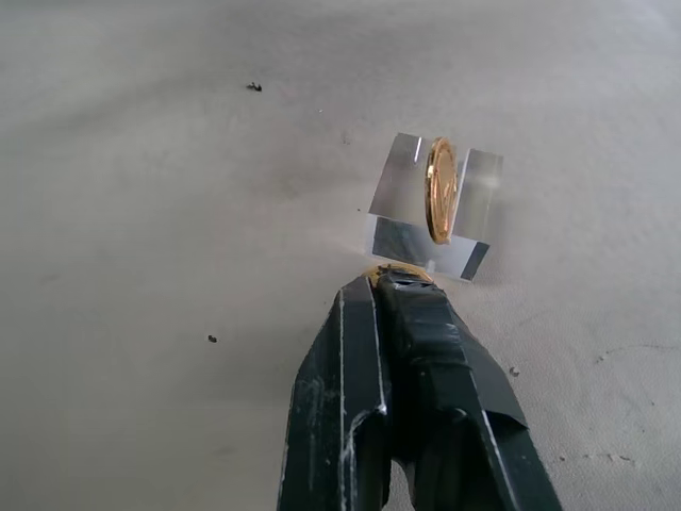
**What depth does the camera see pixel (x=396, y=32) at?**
Maybe 6.7 inches.

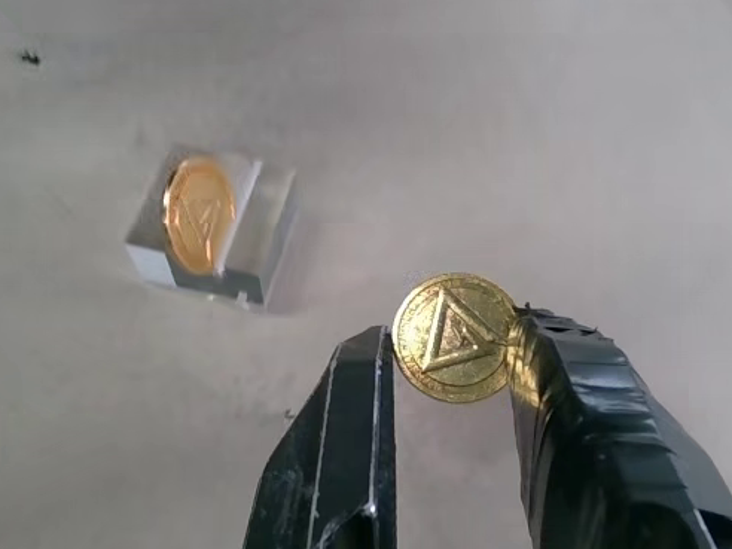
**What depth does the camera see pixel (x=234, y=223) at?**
Maybe 5.2 inches.

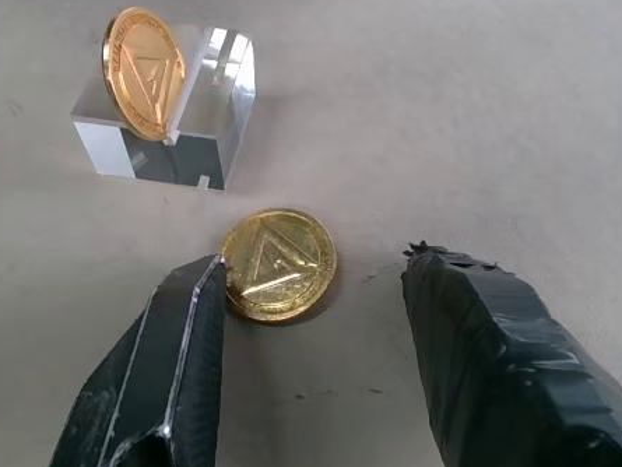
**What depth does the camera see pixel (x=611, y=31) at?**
Maybe 5.5 inches.

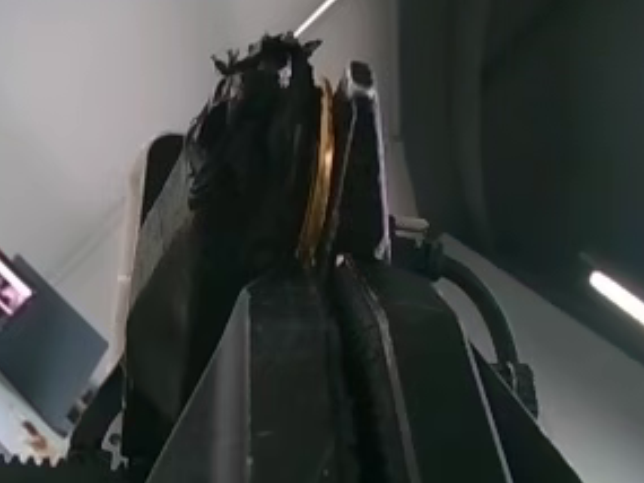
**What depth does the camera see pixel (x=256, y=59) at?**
Maybe 4.4 inches.

